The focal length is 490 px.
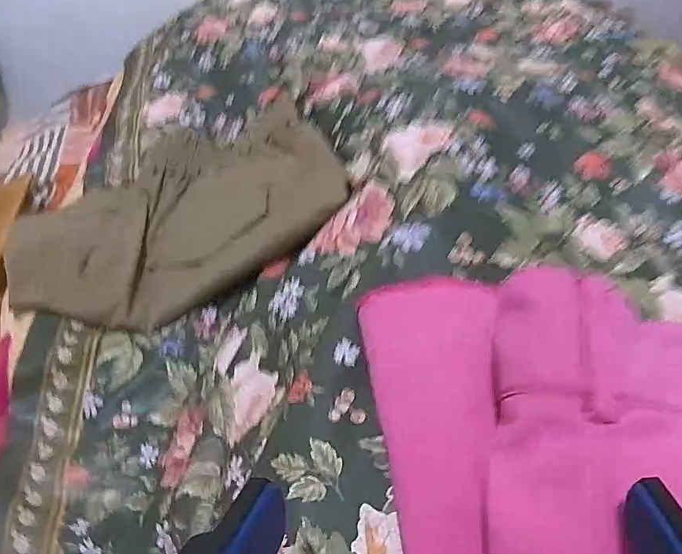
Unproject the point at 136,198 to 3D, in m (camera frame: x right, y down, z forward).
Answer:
(-0.201, -0.081, 0.439)

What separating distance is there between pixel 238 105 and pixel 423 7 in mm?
290

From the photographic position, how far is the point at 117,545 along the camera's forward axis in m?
0.234

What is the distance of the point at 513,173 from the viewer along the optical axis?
1.017 feet

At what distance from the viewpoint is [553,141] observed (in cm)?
32.8

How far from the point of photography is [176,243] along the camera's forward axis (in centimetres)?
39.9

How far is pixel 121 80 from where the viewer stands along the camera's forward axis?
2.065 feet

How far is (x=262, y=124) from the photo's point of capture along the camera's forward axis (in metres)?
0.448

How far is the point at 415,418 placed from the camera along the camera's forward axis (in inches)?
6.29

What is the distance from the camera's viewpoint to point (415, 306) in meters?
0.191

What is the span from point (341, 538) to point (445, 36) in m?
0.555

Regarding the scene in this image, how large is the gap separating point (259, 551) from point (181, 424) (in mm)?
218

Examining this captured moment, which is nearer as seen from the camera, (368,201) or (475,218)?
(475,218)

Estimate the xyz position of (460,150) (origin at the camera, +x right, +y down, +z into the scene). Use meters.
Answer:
(0.076, -0.087, 0.313)

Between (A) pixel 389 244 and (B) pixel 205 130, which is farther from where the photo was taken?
(B) pixel 205 130

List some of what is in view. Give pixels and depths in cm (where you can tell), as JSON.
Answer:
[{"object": "big bed", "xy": [531, 108], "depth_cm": 34.5}, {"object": "pink pants", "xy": [610, 478]}]

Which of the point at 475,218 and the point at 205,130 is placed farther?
the point at 205,130

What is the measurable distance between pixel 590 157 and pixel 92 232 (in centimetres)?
42.9
